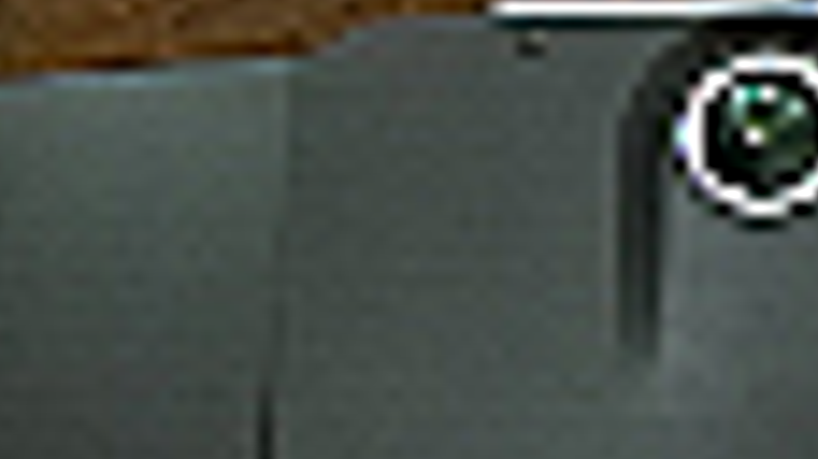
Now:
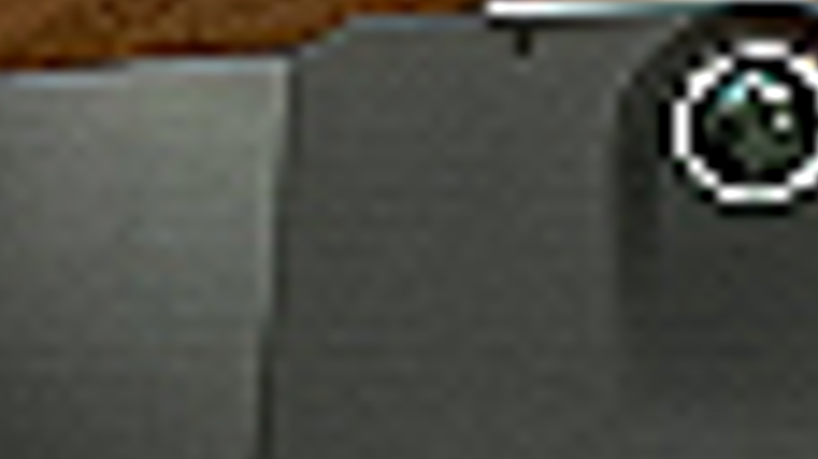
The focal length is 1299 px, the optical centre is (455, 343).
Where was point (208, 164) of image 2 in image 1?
[213, 170]
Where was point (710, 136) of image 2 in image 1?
[724, 147]
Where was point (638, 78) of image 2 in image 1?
[653, 76]
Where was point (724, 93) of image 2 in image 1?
[738, 101]
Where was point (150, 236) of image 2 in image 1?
[155, 242]
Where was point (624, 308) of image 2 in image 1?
[630, 313]
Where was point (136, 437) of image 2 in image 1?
[142, 443]
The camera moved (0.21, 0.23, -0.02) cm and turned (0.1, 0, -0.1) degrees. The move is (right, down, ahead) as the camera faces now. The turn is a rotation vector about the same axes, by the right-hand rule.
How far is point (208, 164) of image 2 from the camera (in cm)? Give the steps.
Same point in image 1: (213, 170)
Lens distortion: small
Without the rotation = (213, 170) rotated by (-0.1, 0, 0.1) degrees = (213, 172)
Disparity in y = 172 - 164 = 8 px, too small to triangulate
Depth by eye ≈ 48.6 cm
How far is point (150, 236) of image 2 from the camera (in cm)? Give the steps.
Same point in image 1: (155, 242)
Lens distortion: small
Without the rotation = (155, 242) rotated by (-0.1, 0, 0.1) degrees = (155, 244)
Disparity in y = 244 - 236 = 8 px, too small to triangulate
Depth by eye ≈ 49.4 cm
